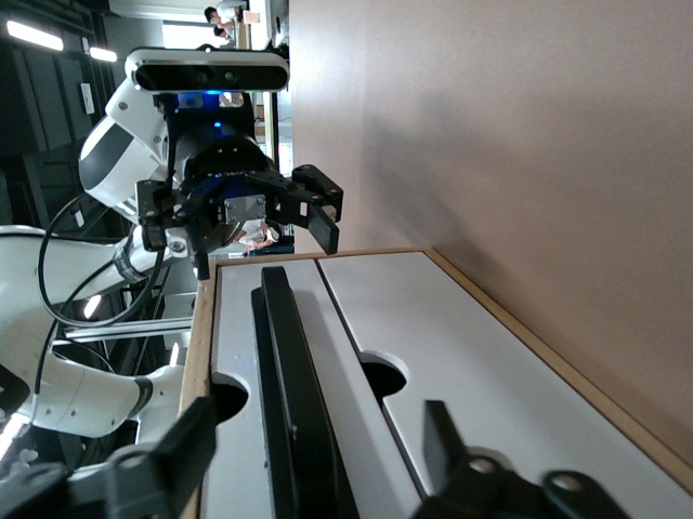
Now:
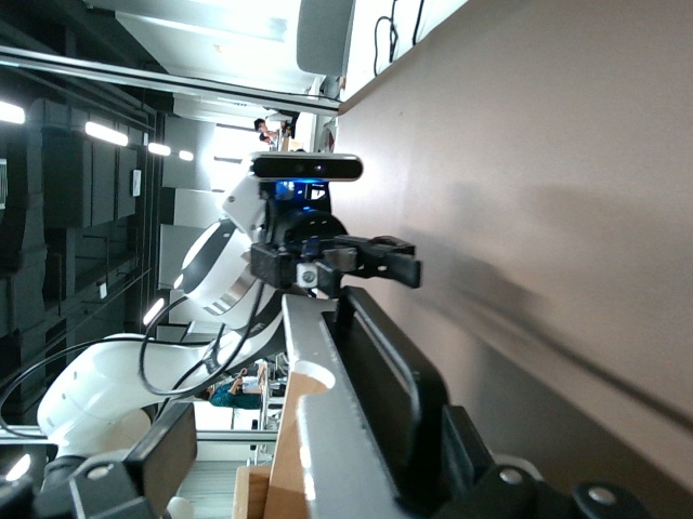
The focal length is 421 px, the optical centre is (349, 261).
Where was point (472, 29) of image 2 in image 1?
out of view
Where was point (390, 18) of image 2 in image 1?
out of view
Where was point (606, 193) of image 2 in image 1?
out of view
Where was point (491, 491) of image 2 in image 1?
on the gripper
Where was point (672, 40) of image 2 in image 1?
out of view
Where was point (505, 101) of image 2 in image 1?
out of view
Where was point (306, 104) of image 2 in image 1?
out of view
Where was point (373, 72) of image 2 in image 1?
out of view
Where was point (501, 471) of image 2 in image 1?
on the gripper
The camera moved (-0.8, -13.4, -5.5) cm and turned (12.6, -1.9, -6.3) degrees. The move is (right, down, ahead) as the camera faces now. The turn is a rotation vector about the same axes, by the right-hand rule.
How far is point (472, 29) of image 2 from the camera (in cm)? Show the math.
Same point in image 1: out of view, so can't triangulate
Depth by eye: about 45.4 cm
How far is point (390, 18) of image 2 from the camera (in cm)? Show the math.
Same point in image 1: out of view, so can't triangulate
Depth by eye: about 80.6 cm
